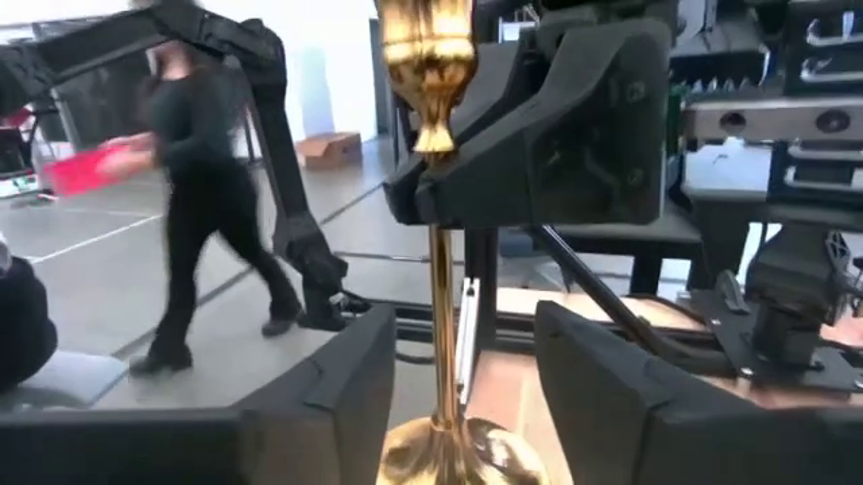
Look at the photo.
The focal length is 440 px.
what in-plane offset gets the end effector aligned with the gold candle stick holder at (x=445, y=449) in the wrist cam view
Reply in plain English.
Needs 0.6 centimeters to the left and 3.3 centimeters down to point at the gold candle stick holder.
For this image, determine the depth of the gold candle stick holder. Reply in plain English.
11.2 centimeters, roughly.
